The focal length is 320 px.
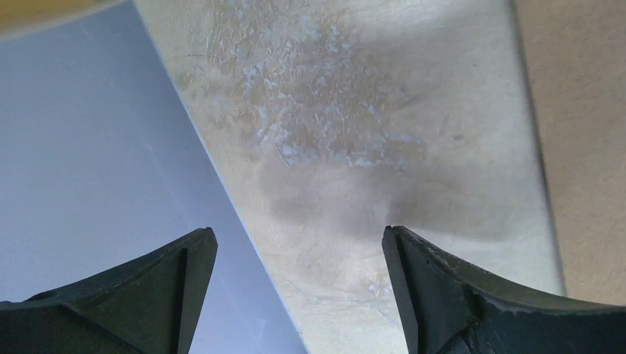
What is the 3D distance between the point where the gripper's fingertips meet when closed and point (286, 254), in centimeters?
6.0

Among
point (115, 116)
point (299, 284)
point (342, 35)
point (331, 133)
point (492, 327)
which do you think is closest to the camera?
point (492, 327)

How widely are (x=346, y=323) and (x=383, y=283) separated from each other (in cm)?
5.0

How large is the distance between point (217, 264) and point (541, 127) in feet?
0.713

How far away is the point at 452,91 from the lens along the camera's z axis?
0.120 m

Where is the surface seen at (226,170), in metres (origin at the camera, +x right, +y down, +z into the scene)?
(-0.055, -0.006, 0.191)

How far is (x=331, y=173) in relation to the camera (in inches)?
6.30

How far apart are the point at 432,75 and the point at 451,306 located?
0.082 m

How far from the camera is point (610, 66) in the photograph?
9.8 cm

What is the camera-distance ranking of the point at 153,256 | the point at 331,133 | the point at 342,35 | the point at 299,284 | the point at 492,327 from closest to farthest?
the point at 492,327
the point at 153,256
the point at 342,35
the point at 331,133
the point at 299,284

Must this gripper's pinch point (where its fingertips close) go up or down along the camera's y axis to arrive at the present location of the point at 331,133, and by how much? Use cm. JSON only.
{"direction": "up", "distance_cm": 4.7}

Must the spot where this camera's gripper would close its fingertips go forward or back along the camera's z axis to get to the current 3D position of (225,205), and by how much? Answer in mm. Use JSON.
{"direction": "forward", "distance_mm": 61}

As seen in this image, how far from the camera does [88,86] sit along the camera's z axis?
0.577 ft

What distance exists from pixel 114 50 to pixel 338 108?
136 mm

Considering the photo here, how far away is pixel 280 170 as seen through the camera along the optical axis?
17.3cm

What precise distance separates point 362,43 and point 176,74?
0.107 metres

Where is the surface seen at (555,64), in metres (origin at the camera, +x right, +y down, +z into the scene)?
(0.078, -0.038, 0.103)

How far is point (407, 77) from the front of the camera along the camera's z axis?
0.124 m

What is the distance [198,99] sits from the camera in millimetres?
176

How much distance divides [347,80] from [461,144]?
0.054 meters

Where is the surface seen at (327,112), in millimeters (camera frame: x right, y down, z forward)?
(4, -31, 146)

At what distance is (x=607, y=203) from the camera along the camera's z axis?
115 millimetres

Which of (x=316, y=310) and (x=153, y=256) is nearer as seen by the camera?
(x=153, y=256)

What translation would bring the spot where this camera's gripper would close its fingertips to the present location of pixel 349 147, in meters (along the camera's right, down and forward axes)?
(0.023, -0.040, 0.001)

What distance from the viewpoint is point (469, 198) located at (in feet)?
0.446

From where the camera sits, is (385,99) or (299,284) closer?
(385,99)
